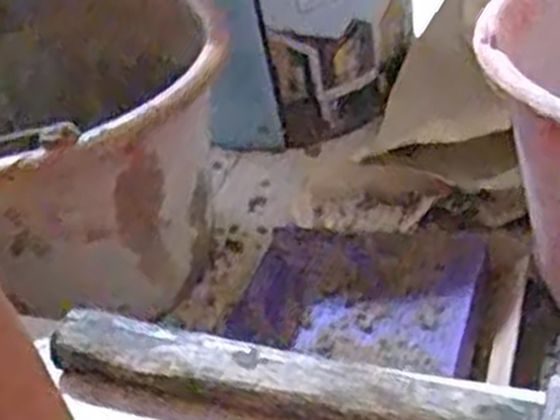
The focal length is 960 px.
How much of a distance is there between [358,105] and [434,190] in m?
0.120

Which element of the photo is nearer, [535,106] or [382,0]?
[535,106]

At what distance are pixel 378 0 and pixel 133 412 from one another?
0.489m

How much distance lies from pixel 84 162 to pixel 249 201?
0.243 m

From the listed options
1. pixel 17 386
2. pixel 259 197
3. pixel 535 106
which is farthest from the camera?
pixel 259 197

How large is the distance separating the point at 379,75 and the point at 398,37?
0.050 m

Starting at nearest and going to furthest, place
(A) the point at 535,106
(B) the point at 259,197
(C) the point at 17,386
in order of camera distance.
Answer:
1. (C) the point at 17,386
2. (A) the point at 535,106
3. (B) the point at 259,197

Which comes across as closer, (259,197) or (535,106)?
(535,106)

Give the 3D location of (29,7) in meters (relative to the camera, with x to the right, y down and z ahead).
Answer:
(-0.192, -0.156, 0.799)

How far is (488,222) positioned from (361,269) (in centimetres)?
13.6

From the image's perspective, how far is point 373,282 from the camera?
25.62 inches

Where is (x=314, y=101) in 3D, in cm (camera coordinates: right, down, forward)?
(3.2, -9.6, 86.7)

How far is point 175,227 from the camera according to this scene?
0.712 meters

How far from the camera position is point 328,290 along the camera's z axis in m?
0.663

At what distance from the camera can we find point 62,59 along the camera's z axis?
2.640 ft

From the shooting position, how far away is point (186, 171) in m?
0.710

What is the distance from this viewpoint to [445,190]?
2.602ft

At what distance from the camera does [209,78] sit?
0.741 metres

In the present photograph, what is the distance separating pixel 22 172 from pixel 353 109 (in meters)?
0.354

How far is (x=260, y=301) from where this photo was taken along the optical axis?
2.306 ft

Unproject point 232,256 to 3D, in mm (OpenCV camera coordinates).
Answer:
(-37, 38, 785)

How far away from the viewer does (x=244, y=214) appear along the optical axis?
824mm
